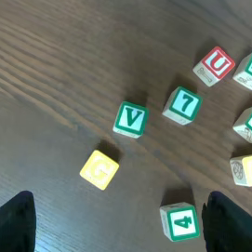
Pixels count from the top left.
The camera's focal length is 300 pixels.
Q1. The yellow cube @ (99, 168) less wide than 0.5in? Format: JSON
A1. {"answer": false}

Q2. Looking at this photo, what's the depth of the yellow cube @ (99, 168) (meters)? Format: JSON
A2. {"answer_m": 0.304}

